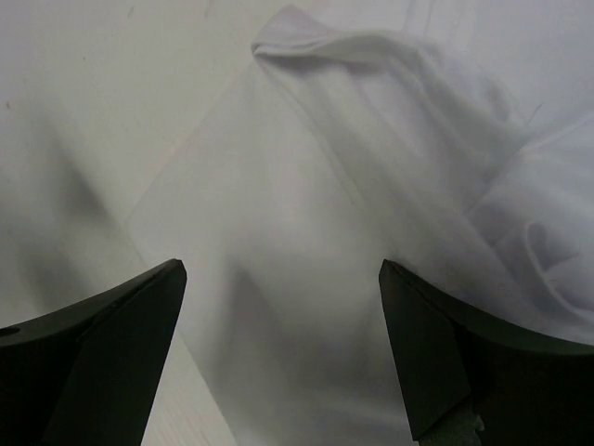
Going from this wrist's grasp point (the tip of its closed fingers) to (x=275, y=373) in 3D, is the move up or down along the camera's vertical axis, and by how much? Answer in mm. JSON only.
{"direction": "down", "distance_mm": 59}

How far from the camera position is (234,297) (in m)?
0.200

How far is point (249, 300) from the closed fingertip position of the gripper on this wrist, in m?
0.055

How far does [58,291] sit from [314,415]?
0.220 m

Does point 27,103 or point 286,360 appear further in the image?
point 27,103

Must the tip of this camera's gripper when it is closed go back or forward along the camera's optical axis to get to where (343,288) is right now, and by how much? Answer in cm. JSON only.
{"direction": "forward", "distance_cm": 2.2}

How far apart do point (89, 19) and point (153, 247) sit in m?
0.164

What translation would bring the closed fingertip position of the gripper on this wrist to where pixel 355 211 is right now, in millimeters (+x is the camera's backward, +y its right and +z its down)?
(-18, 33, -24)

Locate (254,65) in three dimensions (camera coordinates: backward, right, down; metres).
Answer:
(-0.188, -0.022, -0.085)

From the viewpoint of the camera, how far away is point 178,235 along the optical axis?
0.712 ft

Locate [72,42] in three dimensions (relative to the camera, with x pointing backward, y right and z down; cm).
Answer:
(-25.6, -16.0, -13.2)

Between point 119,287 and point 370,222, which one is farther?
point 370,222

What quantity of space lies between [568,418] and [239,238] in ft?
0.534

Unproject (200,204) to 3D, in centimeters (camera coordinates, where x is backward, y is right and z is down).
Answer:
(-20.8, -5.6, -1.4)

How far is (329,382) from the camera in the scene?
17.7 centimetres

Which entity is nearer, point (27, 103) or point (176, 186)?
point (176, 186)

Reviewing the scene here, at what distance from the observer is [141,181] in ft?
0.753

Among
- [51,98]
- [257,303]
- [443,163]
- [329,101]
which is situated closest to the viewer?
[443,163]

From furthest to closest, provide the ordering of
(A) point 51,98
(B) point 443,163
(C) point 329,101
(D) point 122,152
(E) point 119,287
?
(A) point 51,98, (D) point 122,152, (C) point 329,101, (B) point 443,163, (E) point 119,287

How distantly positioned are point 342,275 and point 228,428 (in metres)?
0.116

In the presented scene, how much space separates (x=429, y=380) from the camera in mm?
96

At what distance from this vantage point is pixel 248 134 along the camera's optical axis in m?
0.192

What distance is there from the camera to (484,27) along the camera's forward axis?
14.1cm

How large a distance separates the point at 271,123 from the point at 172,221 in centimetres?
8.6

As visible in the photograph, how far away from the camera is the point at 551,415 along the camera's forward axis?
0.181ft

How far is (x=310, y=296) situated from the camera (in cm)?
18.0

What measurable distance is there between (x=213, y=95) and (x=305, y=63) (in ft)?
0.188
